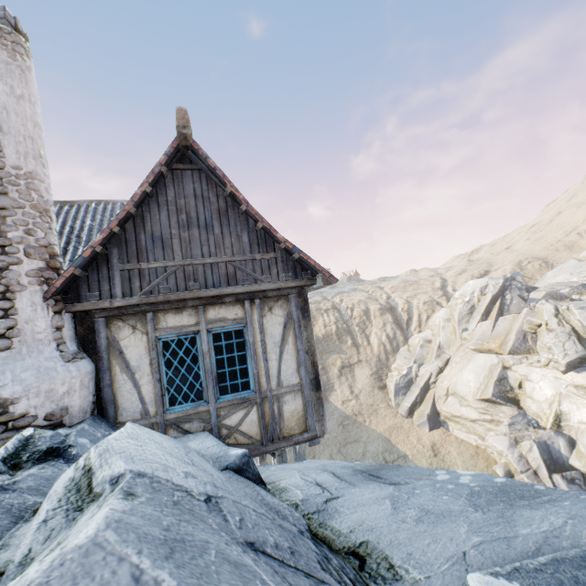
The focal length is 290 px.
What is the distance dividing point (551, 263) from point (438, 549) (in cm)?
5076

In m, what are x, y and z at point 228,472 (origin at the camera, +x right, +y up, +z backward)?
(-0.76, -2.11, -3.45)

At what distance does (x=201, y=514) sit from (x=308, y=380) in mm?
3835

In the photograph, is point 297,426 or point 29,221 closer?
point 29,221

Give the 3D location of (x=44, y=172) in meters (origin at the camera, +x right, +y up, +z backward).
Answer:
(-4.06, 1.97, -4.79)

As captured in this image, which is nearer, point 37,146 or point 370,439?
point 37,146

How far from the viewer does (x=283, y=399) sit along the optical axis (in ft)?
18.7

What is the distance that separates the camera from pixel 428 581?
2346mm

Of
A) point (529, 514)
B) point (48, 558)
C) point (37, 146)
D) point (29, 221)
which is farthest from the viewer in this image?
point (37, 146)

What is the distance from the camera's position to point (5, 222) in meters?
4.22

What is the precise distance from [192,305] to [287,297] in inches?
72.3

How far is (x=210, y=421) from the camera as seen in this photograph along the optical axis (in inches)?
207

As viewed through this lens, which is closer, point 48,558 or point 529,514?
point 48,558

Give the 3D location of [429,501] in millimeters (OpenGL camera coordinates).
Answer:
(1586, -2413, -3395)

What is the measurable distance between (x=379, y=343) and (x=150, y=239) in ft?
112

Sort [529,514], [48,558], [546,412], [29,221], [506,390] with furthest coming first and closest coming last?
[506,390]
[546,412]
[29,221]
[529,514]
[48,558]

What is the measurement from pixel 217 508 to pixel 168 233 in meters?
4.39

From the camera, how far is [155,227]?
17.1 feet

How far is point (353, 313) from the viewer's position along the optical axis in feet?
146

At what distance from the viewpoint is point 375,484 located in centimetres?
392

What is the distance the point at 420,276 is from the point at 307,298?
62712 mm

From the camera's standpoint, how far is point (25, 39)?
16.2ft

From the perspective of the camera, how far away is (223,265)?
5.48m
